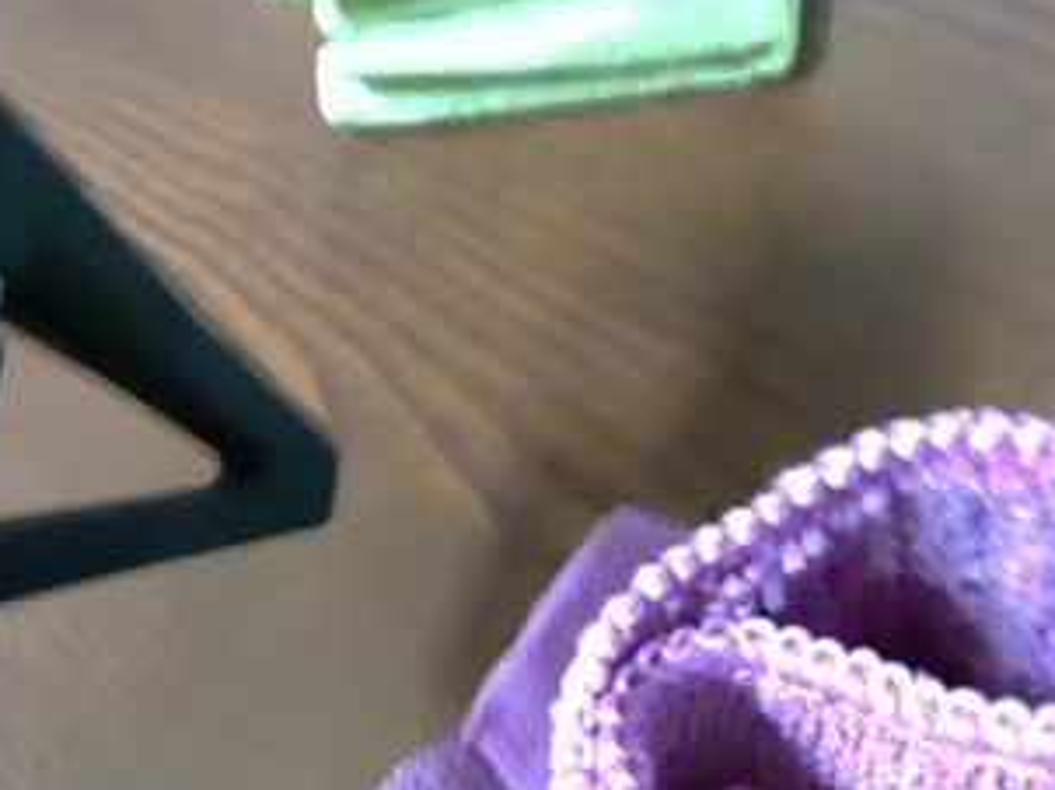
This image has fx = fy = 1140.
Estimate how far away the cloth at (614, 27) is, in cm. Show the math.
Real size: about 14.8 cm
Opposite edges: (323, 27), (798, 27)
Apparent size = 798 - 323 = 475 px
Depth = focal length * real size / apparent size = 1140 * 14.8 / 475 = 35.5 cm
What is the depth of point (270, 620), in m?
0.29
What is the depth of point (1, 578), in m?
0.13
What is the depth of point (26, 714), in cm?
29.7
